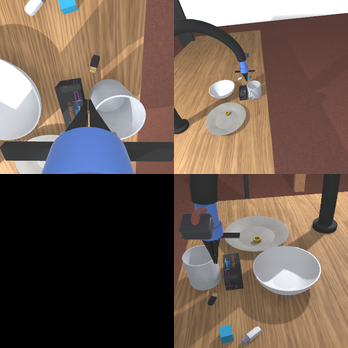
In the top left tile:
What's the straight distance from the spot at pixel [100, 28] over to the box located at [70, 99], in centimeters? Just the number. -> 15.0
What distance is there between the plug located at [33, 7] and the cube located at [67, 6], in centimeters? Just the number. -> 6.1
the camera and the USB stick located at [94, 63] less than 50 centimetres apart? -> yes
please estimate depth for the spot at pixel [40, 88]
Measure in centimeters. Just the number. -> 24.2
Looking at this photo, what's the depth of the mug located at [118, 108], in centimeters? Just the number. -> 25.6
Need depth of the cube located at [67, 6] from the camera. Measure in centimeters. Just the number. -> 16.7
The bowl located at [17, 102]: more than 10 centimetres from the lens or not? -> yes
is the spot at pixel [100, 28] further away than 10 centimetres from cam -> yes
